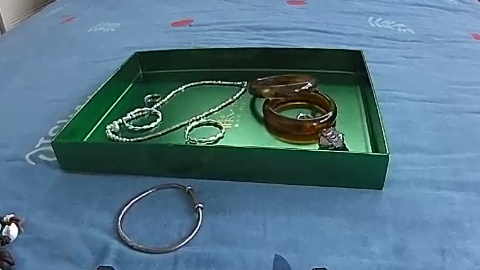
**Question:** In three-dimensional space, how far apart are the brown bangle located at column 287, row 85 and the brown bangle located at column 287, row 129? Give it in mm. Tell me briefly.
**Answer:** ~50mm

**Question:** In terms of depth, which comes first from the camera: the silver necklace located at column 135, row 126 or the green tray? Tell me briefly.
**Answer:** The green tray, it seems.

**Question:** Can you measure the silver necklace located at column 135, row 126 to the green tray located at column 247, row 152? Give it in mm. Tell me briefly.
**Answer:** 159mm

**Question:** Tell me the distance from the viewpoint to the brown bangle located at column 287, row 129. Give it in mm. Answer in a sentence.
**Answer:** Its depth is about 366mm.

